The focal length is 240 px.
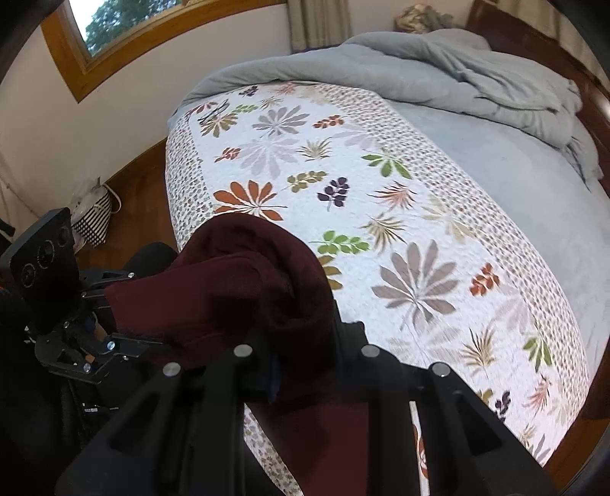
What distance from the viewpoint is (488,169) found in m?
0.530

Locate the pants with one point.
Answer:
(243, 290)

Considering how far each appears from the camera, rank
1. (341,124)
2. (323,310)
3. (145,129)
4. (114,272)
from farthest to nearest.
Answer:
1. (145,129)
2. (341,124)
3. (114,272)
4. (323,310)

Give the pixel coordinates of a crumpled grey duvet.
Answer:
(457, 69)

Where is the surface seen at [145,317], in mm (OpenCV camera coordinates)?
(-111, 46, 129)

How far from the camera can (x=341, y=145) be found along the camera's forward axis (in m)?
0.592

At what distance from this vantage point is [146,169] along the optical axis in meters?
1.365

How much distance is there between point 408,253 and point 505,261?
0.260 metres

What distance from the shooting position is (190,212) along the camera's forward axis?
532mm

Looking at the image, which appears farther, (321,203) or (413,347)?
(321,203)

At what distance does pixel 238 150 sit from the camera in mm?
594

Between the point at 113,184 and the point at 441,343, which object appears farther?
the point at 113,184

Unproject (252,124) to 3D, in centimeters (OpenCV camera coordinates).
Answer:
(-16.9, -39.8, 64.6)

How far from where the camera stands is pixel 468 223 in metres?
0.459

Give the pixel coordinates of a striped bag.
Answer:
(93,218)

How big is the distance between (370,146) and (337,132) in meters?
0.107

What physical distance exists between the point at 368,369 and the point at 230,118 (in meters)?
0.824

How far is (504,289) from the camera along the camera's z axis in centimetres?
36.6

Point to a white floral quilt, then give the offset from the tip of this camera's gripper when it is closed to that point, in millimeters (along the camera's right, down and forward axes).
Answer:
(343, 183), offset (86, -198, 407)

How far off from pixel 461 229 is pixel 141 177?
1937 mm

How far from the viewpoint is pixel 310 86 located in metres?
0.707
